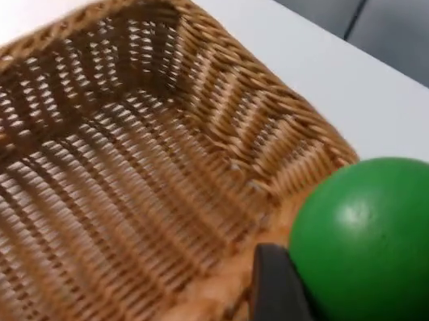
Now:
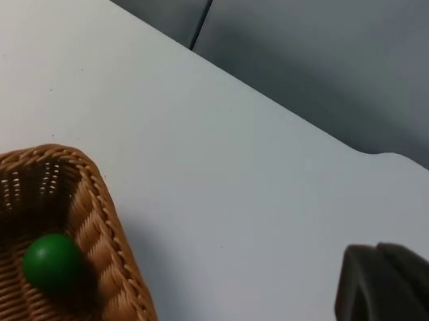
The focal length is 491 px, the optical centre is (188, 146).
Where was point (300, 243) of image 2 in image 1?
out of view
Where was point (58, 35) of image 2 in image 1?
hidden
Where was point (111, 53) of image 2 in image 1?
[255, 43]
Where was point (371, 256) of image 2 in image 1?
on the gripper
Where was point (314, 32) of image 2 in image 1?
out of view
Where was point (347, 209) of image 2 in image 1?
out of view
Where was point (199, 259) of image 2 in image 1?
hidden
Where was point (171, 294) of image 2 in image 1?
out of view
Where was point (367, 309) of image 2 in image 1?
on the gripper
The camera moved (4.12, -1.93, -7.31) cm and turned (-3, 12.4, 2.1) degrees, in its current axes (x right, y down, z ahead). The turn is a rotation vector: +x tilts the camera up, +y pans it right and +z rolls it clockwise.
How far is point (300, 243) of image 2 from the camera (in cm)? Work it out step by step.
Same point in image 1: out of view, so can't triangulate
Depth by eye: about 48.3 cm
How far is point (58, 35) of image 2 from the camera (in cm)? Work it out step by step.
Same point in image 1: hidden, so can't triangulate
Depth by eye: about 50.9 cm
